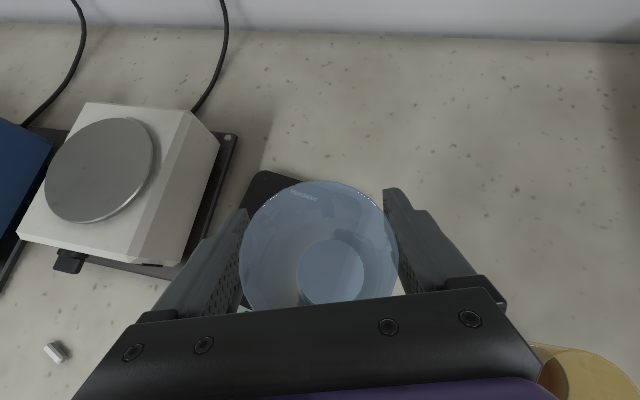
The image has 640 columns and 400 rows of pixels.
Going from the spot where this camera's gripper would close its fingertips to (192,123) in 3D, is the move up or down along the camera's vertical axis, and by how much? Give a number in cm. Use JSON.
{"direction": "up", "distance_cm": 11.2}

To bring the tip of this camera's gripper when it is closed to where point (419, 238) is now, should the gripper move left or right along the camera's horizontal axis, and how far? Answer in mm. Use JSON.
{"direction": "right", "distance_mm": 41}

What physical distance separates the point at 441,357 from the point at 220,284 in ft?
0.290

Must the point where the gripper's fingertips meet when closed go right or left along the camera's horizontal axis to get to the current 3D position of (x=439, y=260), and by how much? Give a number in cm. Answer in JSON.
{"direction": "right", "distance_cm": 4.2}

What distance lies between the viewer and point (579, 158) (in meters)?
0.345

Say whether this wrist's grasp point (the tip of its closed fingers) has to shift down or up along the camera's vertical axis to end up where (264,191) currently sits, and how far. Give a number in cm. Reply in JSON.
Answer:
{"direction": "up", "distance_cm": 2.4}

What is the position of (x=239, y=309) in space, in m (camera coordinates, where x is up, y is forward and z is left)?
(-0.139, 0.318, 0.102)

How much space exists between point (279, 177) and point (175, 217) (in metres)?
0.146

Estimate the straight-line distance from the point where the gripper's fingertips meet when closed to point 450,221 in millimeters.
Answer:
258

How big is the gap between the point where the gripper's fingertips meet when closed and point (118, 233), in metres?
0.258

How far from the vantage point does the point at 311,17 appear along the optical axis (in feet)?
1.486

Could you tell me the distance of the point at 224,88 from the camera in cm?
45.8

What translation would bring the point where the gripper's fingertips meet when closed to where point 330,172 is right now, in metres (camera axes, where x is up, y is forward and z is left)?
(0.053, 0.229, -0.018)

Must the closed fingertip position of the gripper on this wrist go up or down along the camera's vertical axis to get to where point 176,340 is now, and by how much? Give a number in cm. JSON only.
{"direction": "down", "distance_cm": 2.3}

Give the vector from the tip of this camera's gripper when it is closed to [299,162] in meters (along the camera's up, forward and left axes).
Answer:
(0.070, 0.240, 0.030)

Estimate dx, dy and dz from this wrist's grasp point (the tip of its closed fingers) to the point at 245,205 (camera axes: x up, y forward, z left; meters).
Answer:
(0.003, 0.209, 0.105)

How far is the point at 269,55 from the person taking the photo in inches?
18.52

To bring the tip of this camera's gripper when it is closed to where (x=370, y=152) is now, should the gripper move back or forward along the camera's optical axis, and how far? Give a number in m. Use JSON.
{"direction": "forward", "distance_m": 0.232}

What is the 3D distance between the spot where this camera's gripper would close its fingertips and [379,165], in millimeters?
249

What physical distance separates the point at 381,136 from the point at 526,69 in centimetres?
25.5
